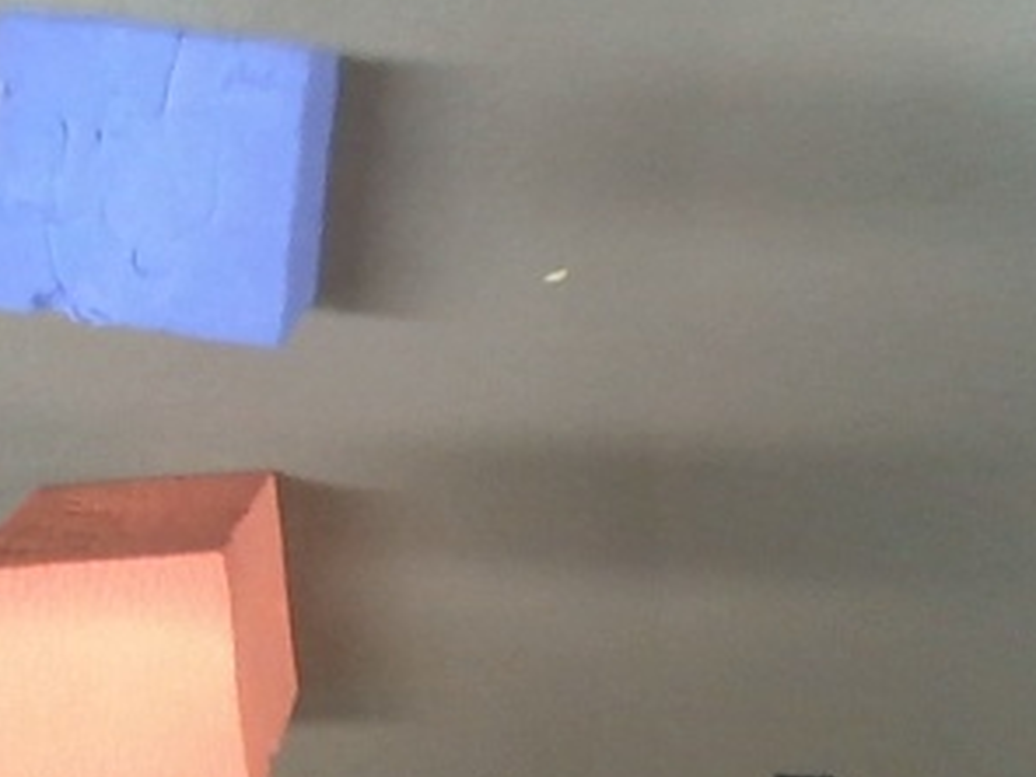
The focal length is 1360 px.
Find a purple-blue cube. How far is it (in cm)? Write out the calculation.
Pixel: (159, 155)
Opposite edges: (139, 326), (168, 30)
Size in the image = sqrt((168 - 139)^2 + (326 - 30)^2) = 297 px
Real size: about 5.8 cm
Distance = focal length * real size / size in the image = 1360 * 5.8 / 297 = 26.6 cm
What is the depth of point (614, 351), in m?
0.327
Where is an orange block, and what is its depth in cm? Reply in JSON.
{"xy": [120, 610], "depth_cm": 27.5}
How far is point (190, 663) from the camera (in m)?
0.277
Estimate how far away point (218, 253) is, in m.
0.265
